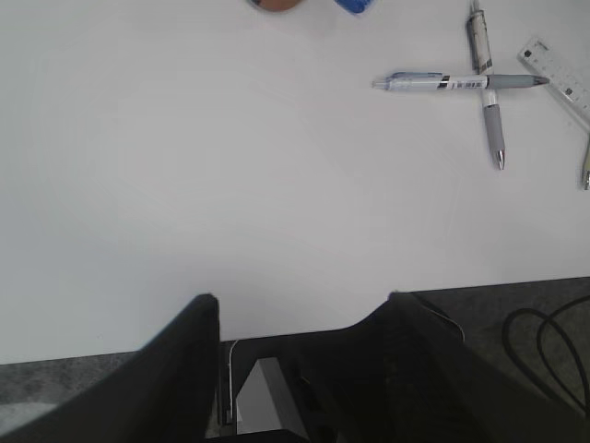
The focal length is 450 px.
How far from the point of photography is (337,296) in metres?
0.360

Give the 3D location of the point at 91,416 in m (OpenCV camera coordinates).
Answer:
(-0.030, 0.031, 0.067)

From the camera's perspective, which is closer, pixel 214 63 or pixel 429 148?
pixel 214 63

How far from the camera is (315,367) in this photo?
0.855 meters

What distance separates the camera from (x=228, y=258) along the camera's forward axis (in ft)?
1.126

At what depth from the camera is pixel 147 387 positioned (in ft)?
0.249

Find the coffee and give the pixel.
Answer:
[277,5]

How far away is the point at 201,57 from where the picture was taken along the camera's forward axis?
34.8cm

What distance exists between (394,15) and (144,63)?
208mm

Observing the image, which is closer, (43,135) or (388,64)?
(43,135)

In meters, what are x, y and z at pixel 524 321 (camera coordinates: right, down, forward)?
(0.658, 0.331, 1.320)

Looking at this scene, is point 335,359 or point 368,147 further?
point 335,359

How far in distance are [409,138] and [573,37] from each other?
19.3cm

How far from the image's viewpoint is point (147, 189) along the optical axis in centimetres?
33.4

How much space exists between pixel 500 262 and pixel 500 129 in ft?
0.373

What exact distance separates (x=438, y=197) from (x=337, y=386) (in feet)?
1.668

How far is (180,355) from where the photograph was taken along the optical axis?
0.284ft

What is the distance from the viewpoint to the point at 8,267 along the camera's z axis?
0.314m

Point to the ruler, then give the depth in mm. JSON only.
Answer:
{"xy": [558, 82], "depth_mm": 411}
